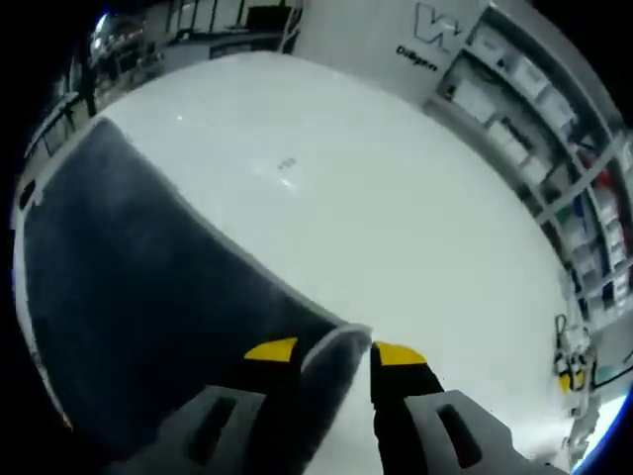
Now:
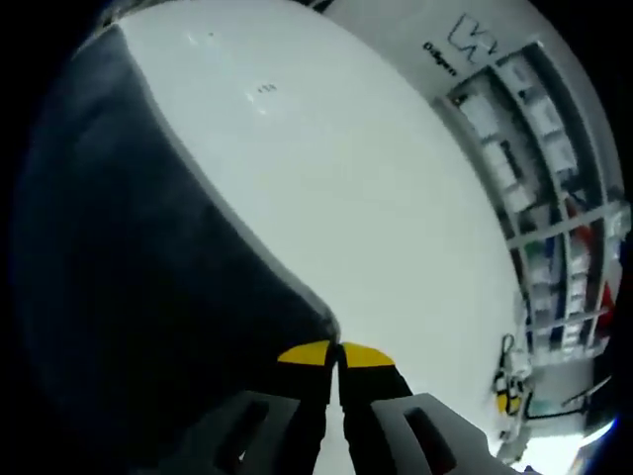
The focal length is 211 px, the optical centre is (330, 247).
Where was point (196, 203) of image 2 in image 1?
[269, 294]
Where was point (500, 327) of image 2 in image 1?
[550, 308]
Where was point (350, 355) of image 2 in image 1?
on the gripper
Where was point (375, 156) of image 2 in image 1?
[401, 199]
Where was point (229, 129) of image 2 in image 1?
[271, 216]
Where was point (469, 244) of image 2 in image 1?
[502, 245]
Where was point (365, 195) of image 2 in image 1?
[403, 241]
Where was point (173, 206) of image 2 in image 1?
[250, 301]
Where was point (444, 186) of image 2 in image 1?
[466, 198]
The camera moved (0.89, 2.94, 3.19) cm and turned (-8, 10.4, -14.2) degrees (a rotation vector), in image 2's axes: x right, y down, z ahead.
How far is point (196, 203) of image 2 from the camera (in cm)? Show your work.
Match in image 1: (269, 294)
Lens distortion: too large to triangulate
Estimated depth ≈ 11.8 cm
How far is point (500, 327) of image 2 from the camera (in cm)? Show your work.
Match in image 1: (550, 308)
Lens distortion: too large to triangulate
Estimated depth ≈ 39.8 cm
